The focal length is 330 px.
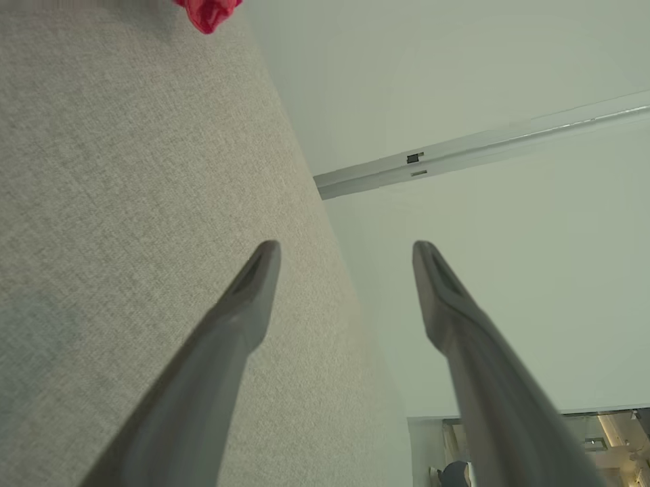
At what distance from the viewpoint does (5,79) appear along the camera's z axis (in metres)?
0.118

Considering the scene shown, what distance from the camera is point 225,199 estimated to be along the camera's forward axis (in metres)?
0.229

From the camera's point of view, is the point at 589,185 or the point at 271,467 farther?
the point at 589,185

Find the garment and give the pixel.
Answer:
[208, 12]

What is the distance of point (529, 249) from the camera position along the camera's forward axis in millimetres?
759

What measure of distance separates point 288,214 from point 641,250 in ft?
2.765

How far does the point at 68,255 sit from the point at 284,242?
0.181 m

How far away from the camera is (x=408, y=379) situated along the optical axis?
1.112 m

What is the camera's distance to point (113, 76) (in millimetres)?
162

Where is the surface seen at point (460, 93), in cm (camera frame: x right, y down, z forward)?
(25.6, -28.5, 60.4)

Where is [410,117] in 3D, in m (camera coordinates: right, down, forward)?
(0.172, -0.253, 0.646)

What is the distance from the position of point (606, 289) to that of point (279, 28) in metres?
0.950

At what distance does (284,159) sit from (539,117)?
1.779 ft

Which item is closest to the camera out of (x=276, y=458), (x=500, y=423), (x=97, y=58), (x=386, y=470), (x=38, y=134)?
(x=500, y=423)

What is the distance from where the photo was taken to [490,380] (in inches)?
2.55

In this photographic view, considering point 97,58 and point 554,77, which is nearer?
point 97,58

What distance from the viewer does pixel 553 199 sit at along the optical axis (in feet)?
2.239

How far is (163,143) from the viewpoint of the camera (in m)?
0.186
